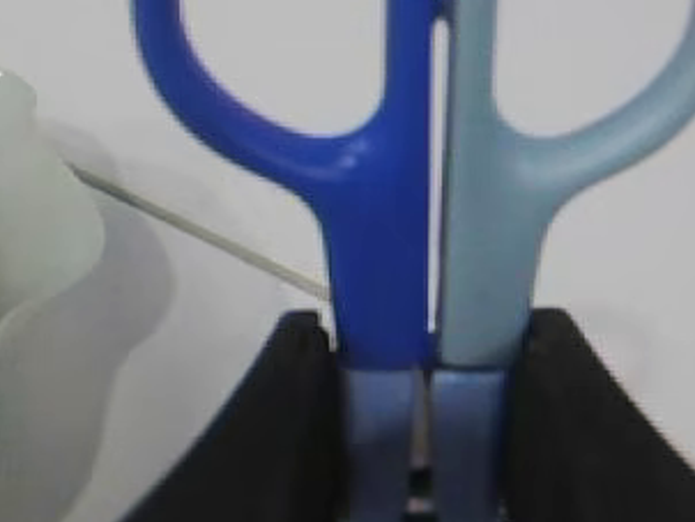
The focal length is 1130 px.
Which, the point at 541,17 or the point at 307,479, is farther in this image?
the point at 541,17

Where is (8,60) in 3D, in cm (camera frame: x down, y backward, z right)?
(-7.5, -42.5, -12.6)

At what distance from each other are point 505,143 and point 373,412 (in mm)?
30

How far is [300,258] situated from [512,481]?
9.27 inches

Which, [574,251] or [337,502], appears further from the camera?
[574,251]

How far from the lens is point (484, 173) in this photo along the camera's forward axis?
0.10 m

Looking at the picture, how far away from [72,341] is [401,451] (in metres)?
0.23

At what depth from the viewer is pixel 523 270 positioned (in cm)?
10.6

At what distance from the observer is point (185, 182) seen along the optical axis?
0.37m

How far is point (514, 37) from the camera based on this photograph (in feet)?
1.39

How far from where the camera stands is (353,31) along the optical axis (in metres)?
0.43

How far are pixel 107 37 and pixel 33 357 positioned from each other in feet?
0.51

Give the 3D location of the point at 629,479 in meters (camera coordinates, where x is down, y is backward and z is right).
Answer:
(0.016, -0.086, 0.021)

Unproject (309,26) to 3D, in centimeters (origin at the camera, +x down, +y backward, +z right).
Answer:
(-9.1, -43.4, -1.5)

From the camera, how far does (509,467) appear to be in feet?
0.37

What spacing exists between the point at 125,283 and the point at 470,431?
0.24 metres

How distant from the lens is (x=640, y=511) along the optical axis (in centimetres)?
8.2

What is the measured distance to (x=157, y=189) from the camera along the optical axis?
37.2 centimetres

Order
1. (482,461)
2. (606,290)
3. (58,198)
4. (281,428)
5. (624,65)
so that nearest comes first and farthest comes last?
(281,428) → (482,461) → (58,198) → (606,290) → (624,65)

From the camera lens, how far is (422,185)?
102 millimetres

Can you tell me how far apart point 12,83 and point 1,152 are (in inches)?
0.85

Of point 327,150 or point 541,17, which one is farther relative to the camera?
point 541,17

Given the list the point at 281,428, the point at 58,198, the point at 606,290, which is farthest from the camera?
the point at 606,290
